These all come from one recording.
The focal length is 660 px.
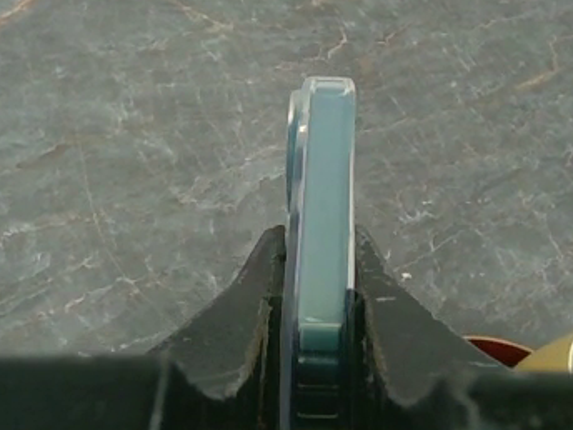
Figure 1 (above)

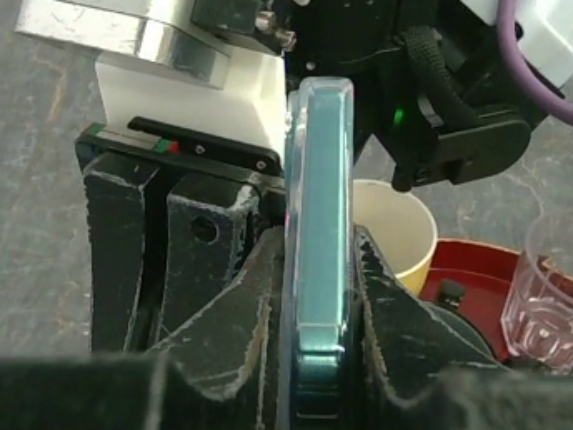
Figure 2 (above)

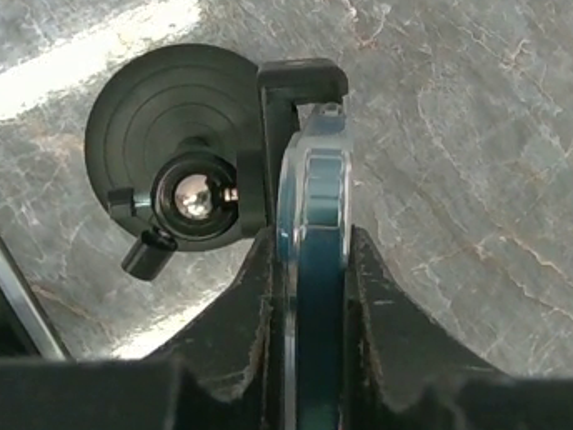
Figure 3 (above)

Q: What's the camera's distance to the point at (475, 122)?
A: Its depth is about 38.0 cm.
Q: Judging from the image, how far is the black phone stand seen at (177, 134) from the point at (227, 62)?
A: About 4.6 cm apart.
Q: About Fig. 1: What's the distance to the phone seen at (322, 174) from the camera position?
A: The phone seen at (322, 174) sits about 11.4 cm away.
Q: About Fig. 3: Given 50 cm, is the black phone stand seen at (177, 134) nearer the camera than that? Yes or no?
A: Yes.
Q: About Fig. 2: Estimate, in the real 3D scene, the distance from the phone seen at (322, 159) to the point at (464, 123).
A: Close to 16.4 cm.
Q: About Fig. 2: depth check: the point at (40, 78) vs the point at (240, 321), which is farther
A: The point at (40, 78) is deeper.
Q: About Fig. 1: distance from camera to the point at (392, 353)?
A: Depth: 8.2 cm.
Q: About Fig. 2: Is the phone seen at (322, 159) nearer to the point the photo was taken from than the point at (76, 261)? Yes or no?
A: Yes.
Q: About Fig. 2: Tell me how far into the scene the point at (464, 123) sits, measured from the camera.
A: Its depth is about 26.3 cm.
